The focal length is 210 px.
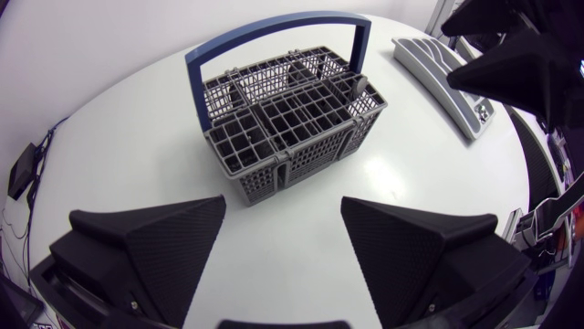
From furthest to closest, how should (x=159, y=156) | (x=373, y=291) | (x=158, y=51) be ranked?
(x=158, y=51)
(x=159, y=156)
(x=373, y=291)

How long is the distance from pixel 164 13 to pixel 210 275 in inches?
23.34

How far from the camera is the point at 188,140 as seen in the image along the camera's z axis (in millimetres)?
347

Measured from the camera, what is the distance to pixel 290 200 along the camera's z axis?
0.978 ft

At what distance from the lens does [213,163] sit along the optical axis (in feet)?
1.069

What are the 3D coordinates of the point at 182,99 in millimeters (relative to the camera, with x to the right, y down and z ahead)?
(-218, -107, 399)

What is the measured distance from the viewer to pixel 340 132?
24.3cm

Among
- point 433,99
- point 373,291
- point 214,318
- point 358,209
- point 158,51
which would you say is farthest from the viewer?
point 158,51

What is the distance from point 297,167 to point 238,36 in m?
0.170

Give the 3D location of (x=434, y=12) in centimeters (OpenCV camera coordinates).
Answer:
(68.8, -62.0, 59.1)

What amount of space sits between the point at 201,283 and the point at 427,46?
82.0 centimetres

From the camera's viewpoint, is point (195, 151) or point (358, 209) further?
point (195, 151)

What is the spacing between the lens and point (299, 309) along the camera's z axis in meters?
0.216

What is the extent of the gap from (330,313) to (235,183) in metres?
0.220

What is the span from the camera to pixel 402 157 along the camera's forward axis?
33.9 centimetres

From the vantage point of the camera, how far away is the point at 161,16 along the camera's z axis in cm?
39.3

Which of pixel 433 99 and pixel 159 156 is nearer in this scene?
pixel 159 156

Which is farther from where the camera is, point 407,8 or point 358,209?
point 407,8

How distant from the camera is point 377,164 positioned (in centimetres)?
33.0

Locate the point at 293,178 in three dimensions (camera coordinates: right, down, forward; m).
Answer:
(0.014, 0.041, 0.283)

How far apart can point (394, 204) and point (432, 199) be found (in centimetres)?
8.7

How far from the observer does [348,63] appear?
0.896ft

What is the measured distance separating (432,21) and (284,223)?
1038 millimetres
